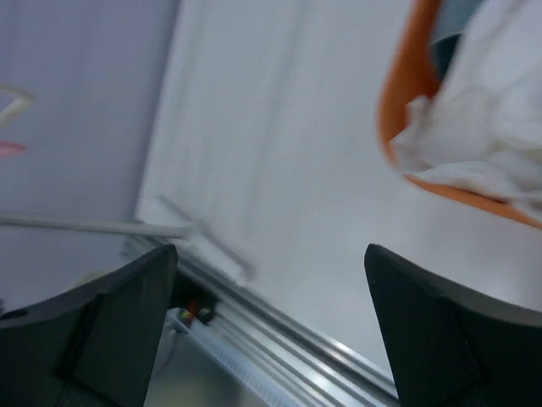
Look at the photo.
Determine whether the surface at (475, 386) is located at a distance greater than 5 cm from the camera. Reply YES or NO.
YES
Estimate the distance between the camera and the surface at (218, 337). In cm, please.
About 69.7 cm.
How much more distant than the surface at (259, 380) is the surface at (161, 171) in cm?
30.0 cm behind.
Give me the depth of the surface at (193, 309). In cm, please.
Roughly 68.3 cm.
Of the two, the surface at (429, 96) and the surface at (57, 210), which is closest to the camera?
The surface at (429, 96) is closer to the camera.
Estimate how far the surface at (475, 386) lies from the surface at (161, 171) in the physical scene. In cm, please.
Just about 92.5 cm.
